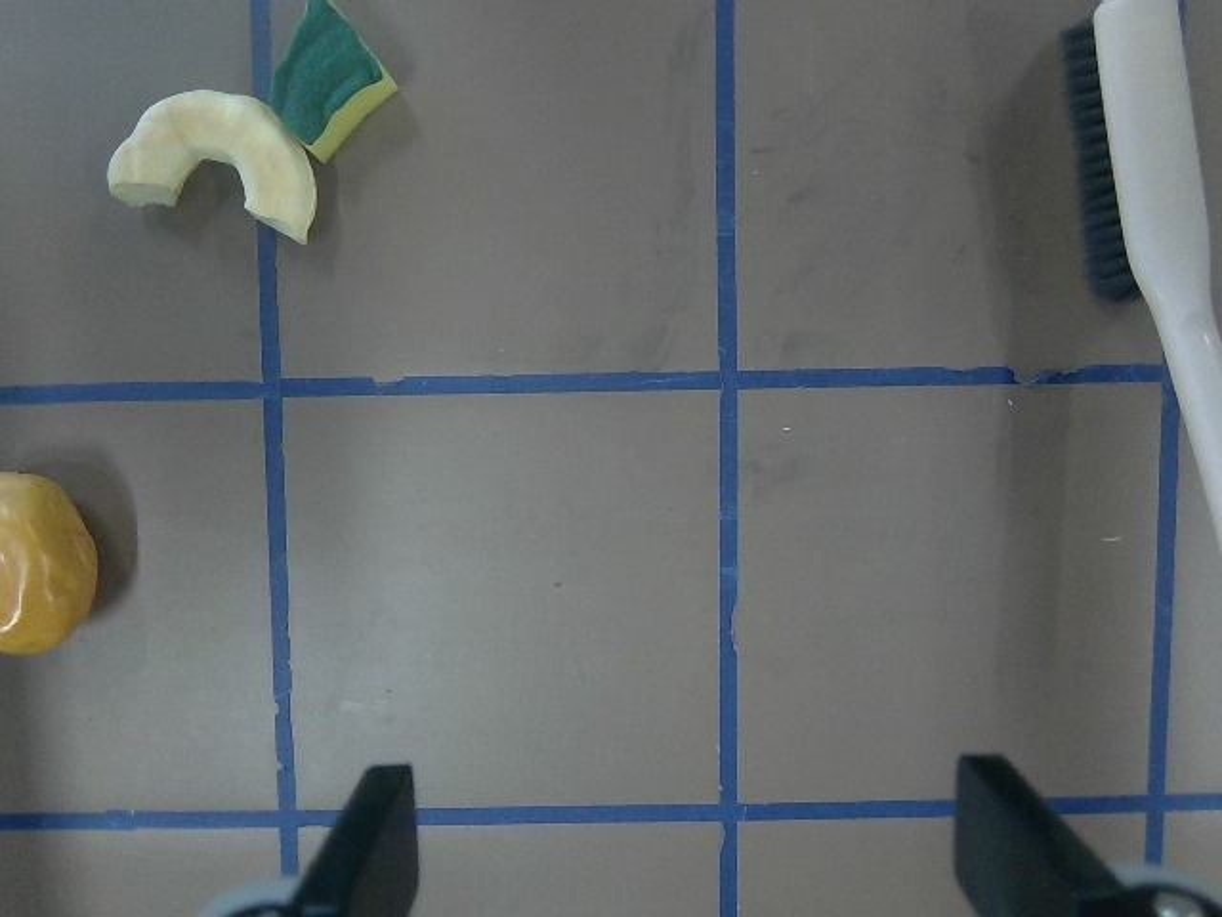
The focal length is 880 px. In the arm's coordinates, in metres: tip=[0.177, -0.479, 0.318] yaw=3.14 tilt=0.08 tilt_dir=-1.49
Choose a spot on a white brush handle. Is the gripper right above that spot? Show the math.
White brush handle: pixel (1138, 42)
Where the gripper would land: (644, 559)
Gap right in the image ≈ 0.236 m
Gap up in the image ≈ 0.246 m
Image right, in the arm's axes = (cos(yaw), sin(yaw)) = (cos(3.14), sin(3.14)) = (-1.000, 0.002)
Image up, in the arm's axes = (-sin(yaw), cos(yaw)) = (-0.002, -1.000)
Move = gap right * image right + gap up * image up = 0.236 * (-1.000, 0.002) + 0.246 * (-0.002, -1.000) = (-0.236, -0.246) m
Goal = tip + move = (0.177, -0.479) + (-0.236, -0.246) = (-0.059, -0.725) m
Length of the move = sqrt((-0.236)^2 + (-0.246)^2) = 0.341 m
Lined up (within 0.02 m)? 0.341 >= 0.02, so no
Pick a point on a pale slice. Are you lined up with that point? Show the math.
Pale slice: pixel (197, 125)
Where the gripper would land: (644, 559)
Gap right in the image ≈ -0.217 m
Gap up in the image ≈ 0.225 m
Image right, in the arm's axes = (cos(yaw), sin(yaw)) = (cos(3.14), sin(3.14)) = (-1.000, 0.002)
Image up, in the arm's axes = (-sin(yaw), cos(yaw)) = (-0.002, -1.000)
Move = gap right * image right + gap up * image up = -0.217 * (-1.000, 0.002) + 0.225 * (-0.002, -1.000) = (0.217, -0.225) m
Goal = tip + move = (0.177, -0.479) + (0.217, -0.225) = (0.394, -0.704) m
Length of the move = sqrt(0.217^2 + (-0.225)^2) = 0.313 m
Lined up (within 0.02 m)? 0.313 >= 0.02, so no
